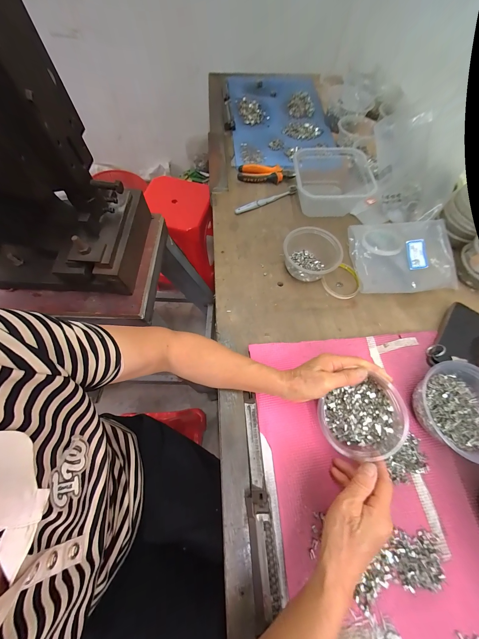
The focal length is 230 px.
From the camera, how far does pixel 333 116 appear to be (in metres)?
0.67

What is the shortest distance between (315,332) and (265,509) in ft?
0.95

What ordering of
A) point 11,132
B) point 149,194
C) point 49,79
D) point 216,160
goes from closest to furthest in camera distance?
1. point 11,132
2. point 49,79
3. point 216,160
4. point 149,194

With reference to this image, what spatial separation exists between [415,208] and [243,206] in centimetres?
43.5

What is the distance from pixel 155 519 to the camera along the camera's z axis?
0.42 m

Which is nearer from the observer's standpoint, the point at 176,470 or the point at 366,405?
the point at 366,405

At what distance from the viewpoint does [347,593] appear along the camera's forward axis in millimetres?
224

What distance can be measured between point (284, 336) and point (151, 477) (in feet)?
1.25

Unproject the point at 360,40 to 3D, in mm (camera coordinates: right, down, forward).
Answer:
(472, -1092, 887)

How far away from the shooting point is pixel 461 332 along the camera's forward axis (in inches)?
19.59

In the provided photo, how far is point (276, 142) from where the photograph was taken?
0.65 meters

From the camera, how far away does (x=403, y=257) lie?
493 millimetres

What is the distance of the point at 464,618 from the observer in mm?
280

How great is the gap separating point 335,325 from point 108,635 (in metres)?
0.62

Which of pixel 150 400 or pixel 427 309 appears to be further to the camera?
pixel 150 400

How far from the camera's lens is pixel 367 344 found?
0.42m

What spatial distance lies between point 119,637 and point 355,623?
0.35 metres

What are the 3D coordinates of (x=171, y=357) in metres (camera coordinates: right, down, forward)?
(-0.107, 0.060, 0.357)

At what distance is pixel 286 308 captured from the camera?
1.515 ft

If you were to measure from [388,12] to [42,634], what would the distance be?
1.69m

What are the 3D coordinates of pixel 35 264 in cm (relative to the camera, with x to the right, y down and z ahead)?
(-41.1, -11.1, 45.6)

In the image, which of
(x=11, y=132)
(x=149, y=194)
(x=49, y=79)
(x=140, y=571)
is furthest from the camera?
(x=149, y=194)
